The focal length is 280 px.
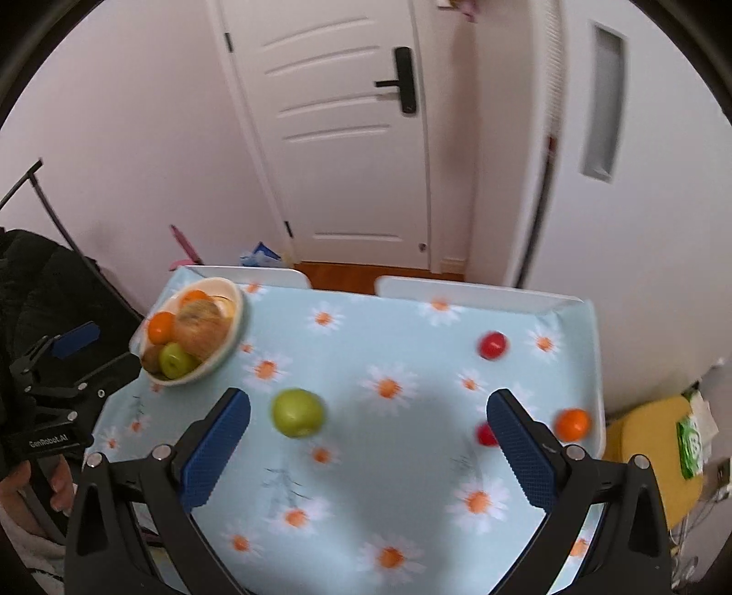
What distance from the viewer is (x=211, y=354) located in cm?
30.6

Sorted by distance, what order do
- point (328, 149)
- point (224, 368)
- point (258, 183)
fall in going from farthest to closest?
point (258, 183)
point (328, 149)
point (224, 368)

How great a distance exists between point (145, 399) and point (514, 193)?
63.2cm

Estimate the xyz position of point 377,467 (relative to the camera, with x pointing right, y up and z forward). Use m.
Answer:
(0.011, -0.150, 0.242)

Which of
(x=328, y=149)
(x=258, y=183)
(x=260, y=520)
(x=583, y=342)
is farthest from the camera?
(x=258, y=183)

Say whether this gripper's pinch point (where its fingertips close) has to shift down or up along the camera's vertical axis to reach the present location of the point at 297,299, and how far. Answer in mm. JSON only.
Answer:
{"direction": "up", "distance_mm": 54}

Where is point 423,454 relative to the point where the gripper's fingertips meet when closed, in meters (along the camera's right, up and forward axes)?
(0.054, -0.102, 0.114)

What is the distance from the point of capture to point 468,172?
97.9 cm

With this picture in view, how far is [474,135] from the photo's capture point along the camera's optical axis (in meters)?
0.847

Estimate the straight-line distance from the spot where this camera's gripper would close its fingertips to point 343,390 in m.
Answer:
0.181

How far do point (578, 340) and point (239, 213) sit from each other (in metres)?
1.320

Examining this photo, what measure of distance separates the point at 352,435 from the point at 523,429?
221 mm

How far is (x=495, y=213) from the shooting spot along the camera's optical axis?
19.87 inches

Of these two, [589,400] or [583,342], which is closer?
[589,400]

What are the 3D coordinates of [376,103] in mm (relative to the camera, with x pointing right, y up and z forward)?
(38, 786, 849)

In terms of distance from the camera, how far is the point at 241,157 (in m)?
1.067

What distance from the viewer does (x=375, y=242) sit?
1.413 metres

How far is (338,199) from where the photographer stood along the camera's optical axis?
4.118ft

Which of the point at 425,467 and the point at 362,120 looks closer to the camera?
the point at 425,467

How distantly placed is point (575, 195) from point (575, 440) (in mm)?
278

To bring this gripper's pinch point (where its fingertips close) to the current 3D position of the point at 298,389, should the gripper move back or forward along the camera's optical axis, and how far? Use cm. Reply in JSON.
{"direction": "forward", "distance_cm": 13.5}

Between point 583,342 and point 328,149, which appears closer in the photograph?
point 583,342

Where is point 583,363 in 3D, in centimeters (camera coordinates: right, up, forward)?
(23.8, -5.7, 23.8)

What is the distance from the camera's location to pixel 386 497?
22.0cm

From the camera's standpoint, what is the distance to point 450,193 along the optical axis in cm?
108.2

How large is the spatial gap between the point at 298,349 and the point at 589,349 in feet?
1.141

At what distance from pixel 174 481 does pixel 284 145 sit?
52.33 inches
